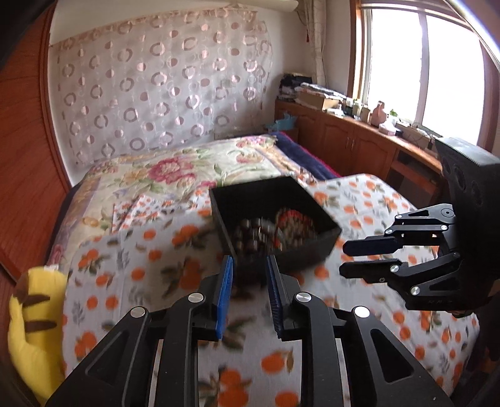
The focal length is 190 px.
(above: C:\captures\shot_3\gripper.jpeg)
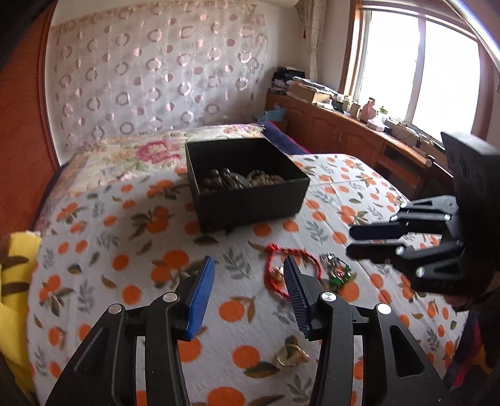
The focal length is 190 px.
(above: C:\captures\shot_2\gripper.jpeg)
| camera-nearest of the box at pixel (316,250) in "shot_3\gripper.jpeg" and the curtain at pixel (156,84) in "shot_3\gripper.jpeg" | the box |
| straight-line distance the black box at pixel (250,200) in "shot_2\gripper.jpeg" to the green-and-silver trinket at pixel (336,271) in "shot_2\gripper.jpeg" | 121mm |
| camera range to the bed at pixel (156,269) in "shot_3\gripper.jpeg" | 217mm |
